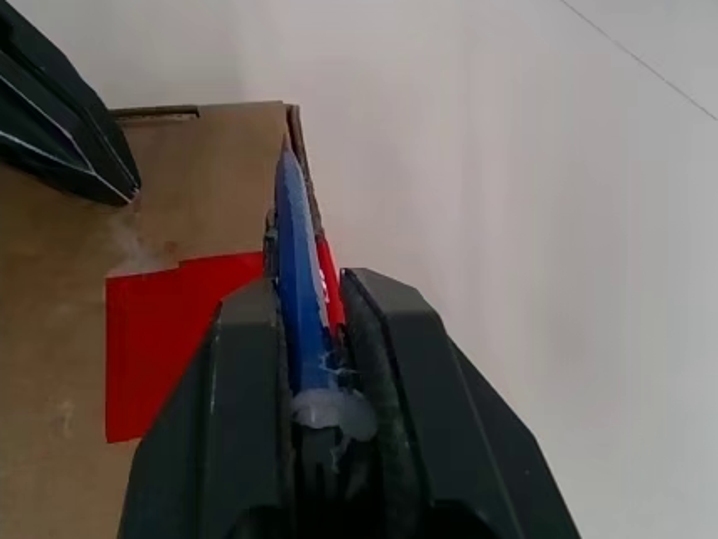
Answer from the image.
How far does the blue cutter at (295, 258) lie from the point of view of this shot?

approx. 0.092 meters

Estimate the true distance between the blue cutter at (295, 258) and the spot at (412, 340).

approx. 0.025 meters

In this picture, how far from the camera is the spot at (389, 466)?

approx. 0.065 meters

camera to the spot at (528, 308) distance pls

approx. 0.264 meters

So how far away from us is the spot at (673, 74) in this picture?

approx. 0.327 meters

